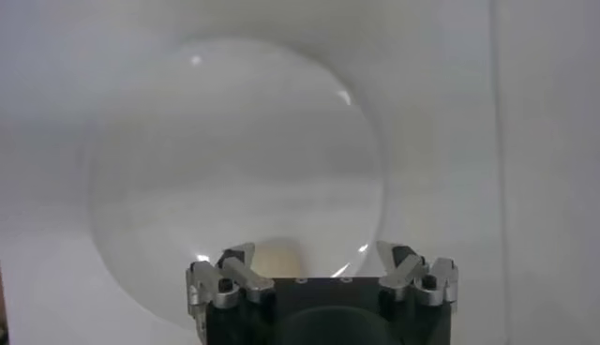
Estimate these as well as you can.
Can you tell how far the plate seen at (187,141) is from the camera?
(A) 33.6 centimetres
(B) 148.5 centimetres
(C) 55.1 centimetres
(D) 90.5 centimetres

A

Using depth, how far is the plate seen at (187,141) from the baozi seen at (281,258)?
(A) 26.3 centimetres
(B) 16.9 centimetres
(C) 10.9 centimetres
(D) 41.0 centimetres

B

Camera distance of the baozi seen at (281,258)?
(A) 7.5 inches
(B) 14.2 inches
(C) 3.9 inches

B

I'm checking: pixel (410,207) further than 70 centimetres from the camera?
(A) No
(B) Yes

A

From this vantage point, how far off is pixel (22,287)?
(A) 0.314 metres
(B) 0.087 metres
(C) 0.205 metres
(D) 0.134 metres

A

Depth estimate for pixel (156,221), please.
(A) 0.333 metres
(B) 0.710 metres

A

